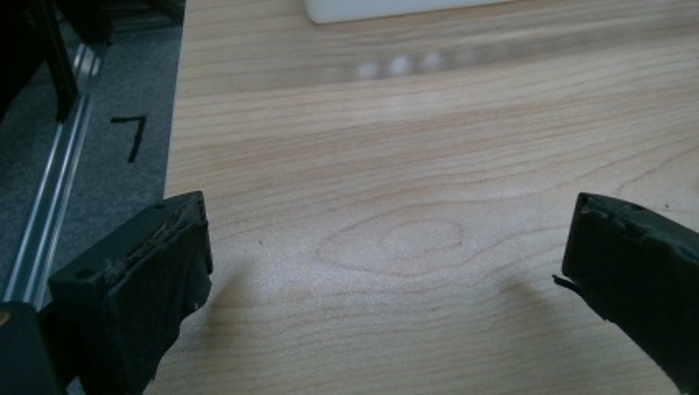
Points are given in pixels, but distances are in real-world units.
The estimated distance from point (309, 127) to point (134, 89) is 123.1 centimeters.
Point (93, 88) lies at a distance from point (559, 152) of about 137.4 centimeters.
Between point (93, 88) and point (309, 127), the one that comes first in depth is point (309, 127).
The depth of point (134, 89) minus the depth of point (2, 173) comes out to 16.3 centimeters.
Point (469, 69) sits 14.5 centimeters from the camera.
